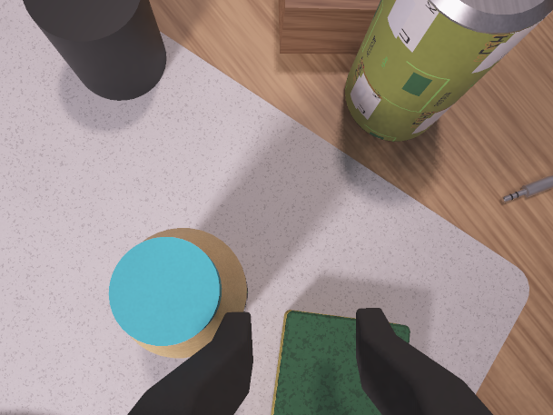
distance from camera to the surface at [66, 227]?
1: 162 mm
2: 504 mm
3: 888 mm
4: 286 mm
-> 4
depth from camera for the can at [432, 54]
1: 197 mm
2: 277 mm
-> 1
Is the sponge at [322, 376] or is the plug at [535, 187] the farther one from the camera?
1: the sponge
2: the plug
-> 2
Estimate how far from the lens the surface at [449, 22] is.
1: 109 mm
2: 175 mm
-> 2
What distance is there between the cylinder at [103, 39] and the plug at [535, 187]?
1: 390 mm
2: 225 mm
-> 2
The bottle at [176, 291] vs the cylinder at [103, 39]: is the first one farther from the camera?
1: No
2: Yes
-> 1
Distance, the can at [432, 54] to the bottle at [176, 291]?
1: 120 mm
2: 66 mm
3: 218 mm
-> 1
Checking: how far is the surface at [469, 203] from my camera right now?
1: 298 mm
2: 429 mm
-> 1
